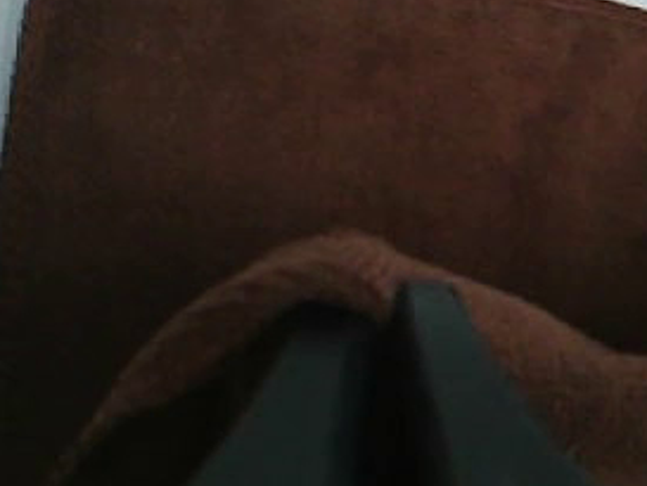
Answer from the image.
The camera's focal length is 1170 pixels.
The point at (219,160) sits 20.3 centimetres from the camera.
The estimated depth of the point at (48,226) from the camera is 18.9 centimetres.
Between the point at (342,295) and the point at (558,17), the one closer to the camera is the point at (342,295).
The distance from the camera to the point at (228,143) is 20.4 centimetres.
